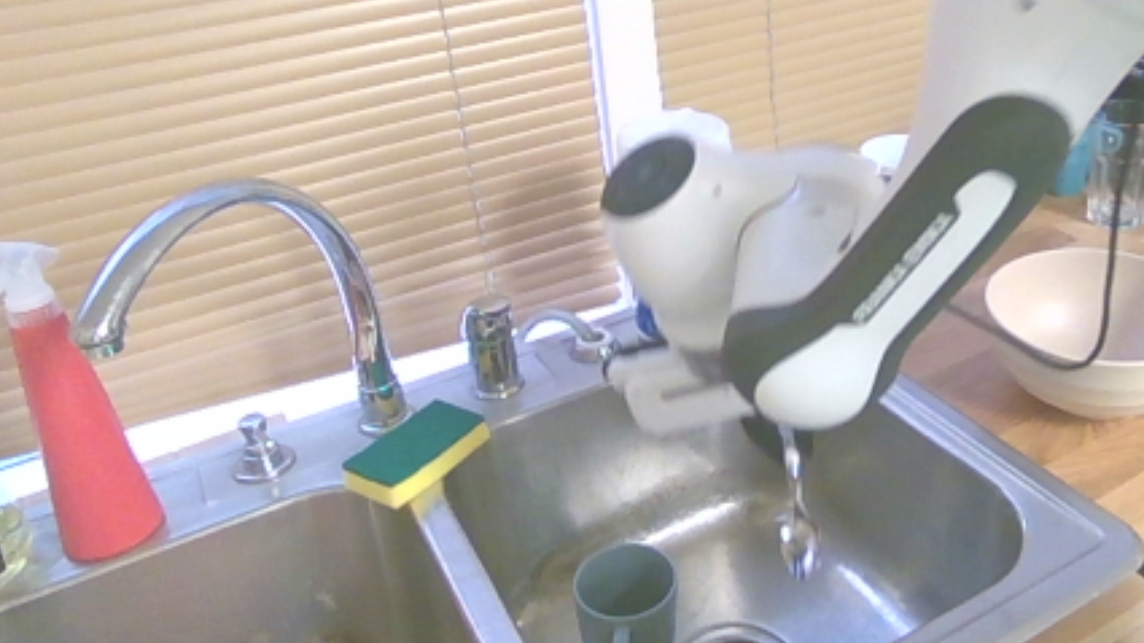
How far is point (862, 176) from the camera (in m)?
0.663
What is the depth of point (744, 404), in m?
0.809
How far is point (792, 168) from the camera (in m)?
0.657
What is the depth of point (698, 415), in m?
0.814
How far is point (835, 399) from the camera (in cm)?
59.3
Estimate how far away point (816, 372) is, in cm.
58.1
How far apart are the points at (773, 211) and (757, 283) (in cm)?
5.4
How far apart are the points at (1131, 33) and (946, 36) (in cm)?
8.3
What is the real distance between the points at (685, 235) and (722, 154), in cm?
5.5
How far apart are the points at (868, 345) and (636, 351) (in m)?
0.250
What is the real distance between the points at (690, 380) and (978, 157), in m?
0.362
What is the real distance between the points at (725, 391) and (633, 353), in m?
0.075
